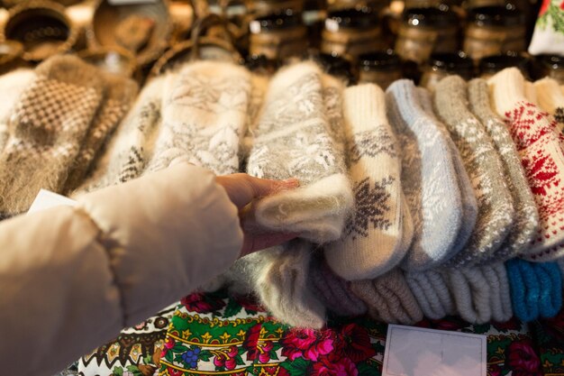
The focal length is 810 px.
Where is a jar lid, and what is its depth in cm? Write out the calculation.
Location: (496, 16)
Endpoints: (468, 15), (524, 18)
Span in the image = √((524 − 468)² + (18 − 15)²) = 56 px
True span ≈ 8.5 cm
Depth = focal length × true span / span in the image = 810 × 8.5 / 56 = 122.9 cm
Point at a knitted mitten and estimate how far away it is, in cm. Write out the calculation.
Location: (369, 191)
Endpoints: (368, 278), (371, 85)
Span in the image = √((371 − 368)² + (278 − 85)²) = 193 px
True span ≈ 22.0 cm
Depth = focal length × true span / span in the image = 810 × 22.0 / 193 = 92.3 cm
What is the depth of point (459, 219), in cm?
85.3
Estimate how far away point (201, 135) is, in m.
1.02
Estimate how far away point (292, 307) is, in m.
0.90
